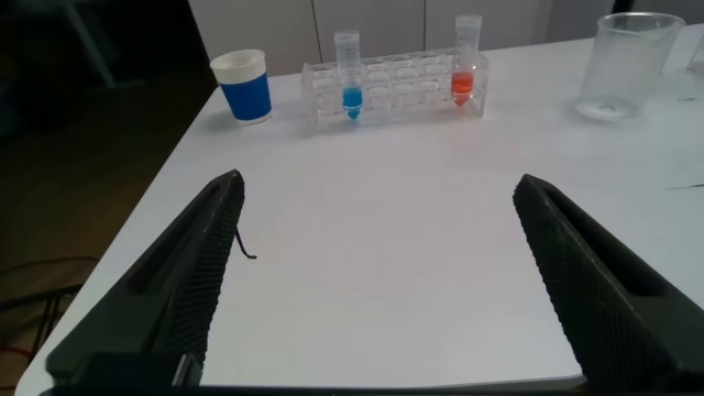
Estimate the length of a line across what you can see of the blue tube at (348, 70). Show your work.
Actual size ≈ 11.1 cm
Opposite edges: (346, 30), (351, 119)
Size in pixels = √((351 - 346)² + (119 - 30)²) = 89 px
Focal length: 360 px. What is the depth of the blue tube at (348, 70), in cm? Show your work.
Distance = focal length × actual size / size in pixels = 360 × 11.1 / 89 = 44.9 cm
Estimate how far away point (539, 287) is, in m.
0.276
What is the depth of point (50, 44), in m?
2.596
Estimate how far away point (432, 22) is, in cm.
128.2
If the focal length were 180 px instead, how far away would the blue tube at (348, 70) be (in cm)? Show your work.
Distance = focal length × actual size / size in pixels = 180 × 11.1 / 89 = 22.4 cm
